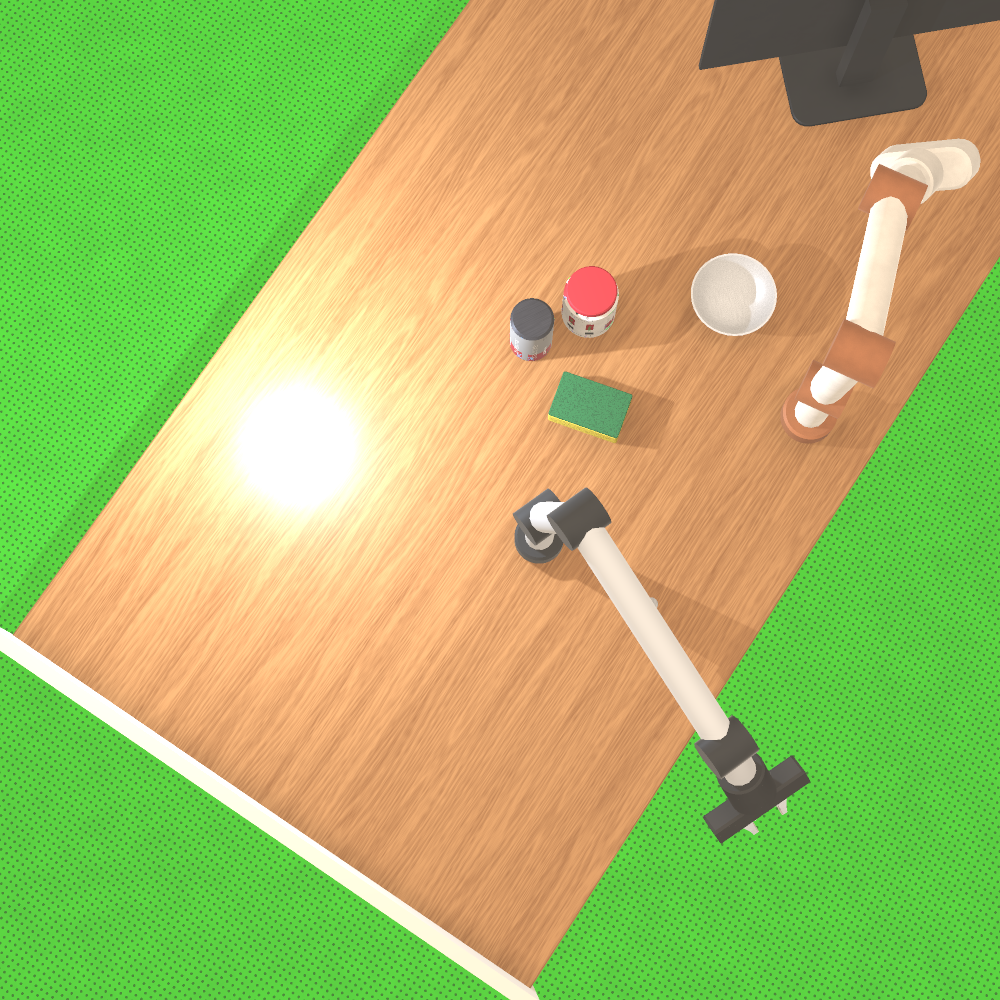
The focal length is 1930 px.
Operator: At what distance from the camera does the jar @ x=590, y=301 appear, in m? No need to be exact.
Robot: Estimated at 2.9 metres.
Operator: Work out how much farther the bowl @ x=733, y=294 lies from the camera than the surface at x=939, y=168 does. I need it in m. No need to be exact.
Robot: 0.4 metres.
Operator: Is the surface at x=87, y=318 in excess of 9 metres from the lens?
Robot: No
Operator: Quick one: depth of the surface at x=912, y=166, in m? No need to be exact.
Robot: 2.6 metres or so.
